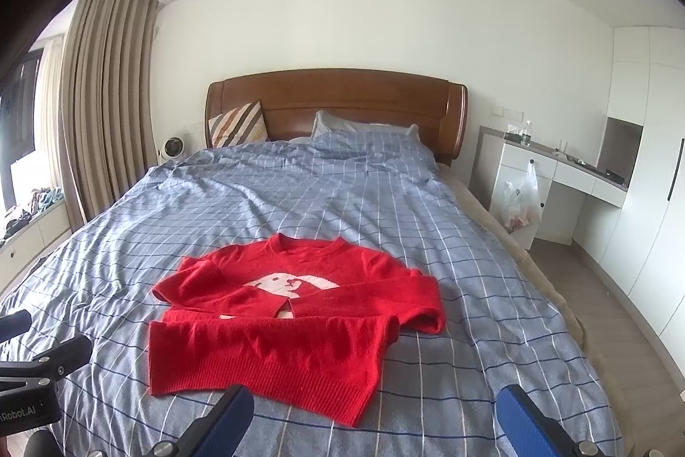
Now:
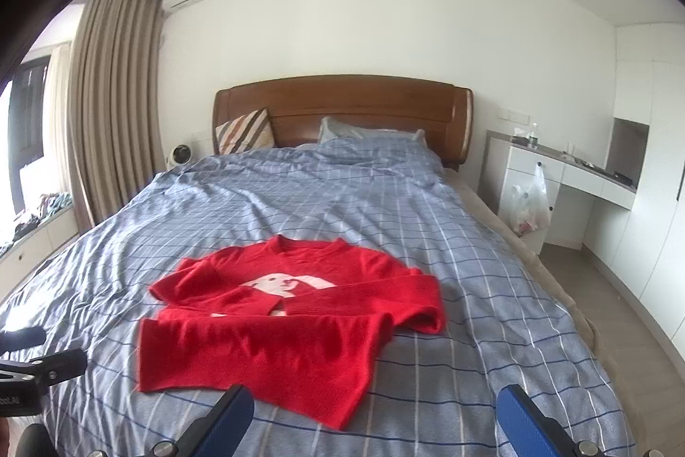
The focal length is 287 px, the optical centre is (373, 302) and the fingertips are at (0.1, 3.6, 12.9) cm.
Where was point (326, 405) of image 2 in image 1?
[338, 404]
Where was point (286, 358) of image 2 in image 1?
[298, 359]
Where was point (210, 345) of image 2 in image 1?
[221, 347]
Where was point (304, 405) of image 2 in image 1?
[318, 404]
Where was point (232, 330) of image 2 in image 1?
[243, 332]
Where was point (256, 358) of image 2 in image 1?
[268, 359]
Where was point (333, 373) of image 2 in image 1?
[344, 372]
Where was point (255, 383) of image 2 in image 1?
[268, 383]
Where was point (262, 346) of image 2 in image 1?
[273, 348]
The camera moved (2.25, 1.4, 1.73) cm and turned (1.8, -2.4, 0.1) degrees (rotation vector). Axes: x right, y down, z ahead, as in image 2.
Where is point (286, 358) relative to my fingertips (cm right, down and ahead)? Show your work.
Match in image 1: (298, 359)
Lens distortion: small
With the camera's turn undone = (298, 359) rotated by (-1.8, 2.4, -0.1) degrees = (310, 368)
Parallax in x = 310 - 286 = 24 px
Pixels from centre = 310 - 373 = -63 px
Depth = (focal length × move right - pixels from centre × move ahead) / parallax = (287 × 2.25 - (-63) × 1.73) / 24 = (645.75 - (-108.99)) / 24 = 754.74 / 24 = 31.4 cm
Right of the camera ≈ -10.0 cm
Down from the camera ≈ 6.5 cm
Offset = (right, down, depth) - fingertips = (-10.0, 6.5, 31.4) - (0.1, 3.6, 12.9) = (-10.1, 2.9, 18.5) cm
If I closed now, would that point be between the fingertips? no
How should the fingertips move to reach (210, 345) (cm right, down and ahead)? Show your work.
Match in image 1: (221, 347)
Lens distortion: too large to triangulate
Estimated depth ≈ 30.7 cm
Right of the camera ≈ -19.9 cm
Down from the camera ≈ 5.3 cm
Offset = (right, down, depth) - fingertips = (-19.9, 5.3, 30.7) - (0.1, 3.6, 12.9) = (-20.0, 1.7, 17.8) cm
If I closed now, would that point be between the fingertips? no
